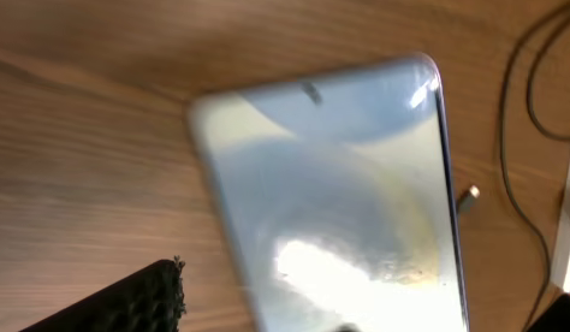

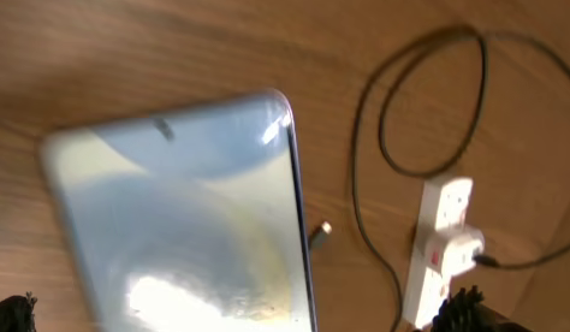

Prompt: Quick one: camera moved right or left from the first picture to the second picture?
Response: Right

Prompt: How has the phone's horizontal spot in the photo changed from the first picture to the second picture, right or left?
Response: Left

